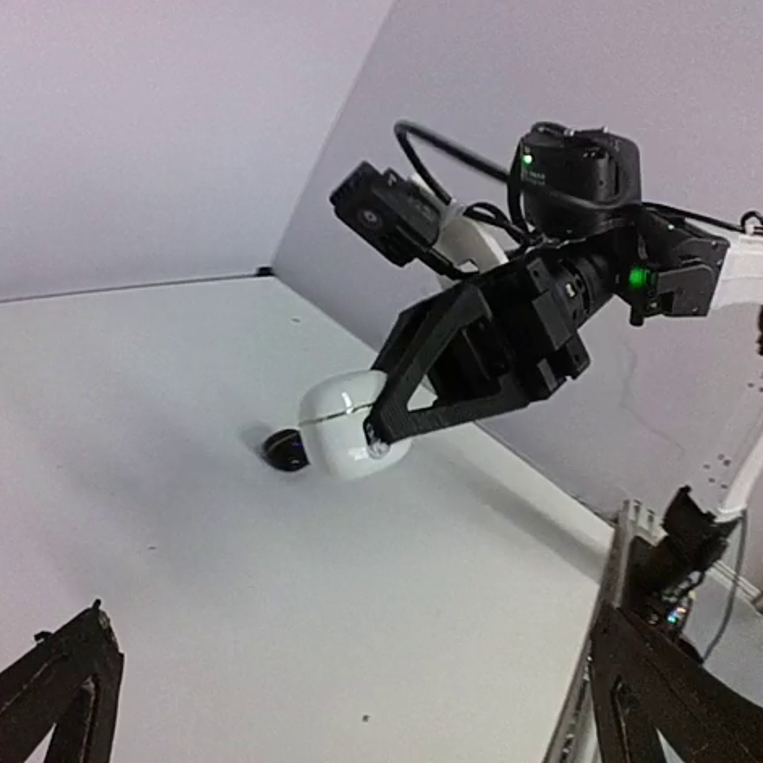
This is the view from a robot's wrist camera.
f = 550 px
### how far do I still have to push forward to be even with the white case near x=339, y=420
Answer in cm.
13.5 cm

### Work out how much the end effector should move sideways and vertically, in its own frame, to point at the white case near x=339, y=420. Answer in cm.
0.8 cm to the left / 3.1 cm down

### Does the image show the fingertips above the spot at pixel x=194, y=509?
no

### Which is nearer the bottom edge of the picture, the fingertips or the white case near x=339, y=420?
the fingertips

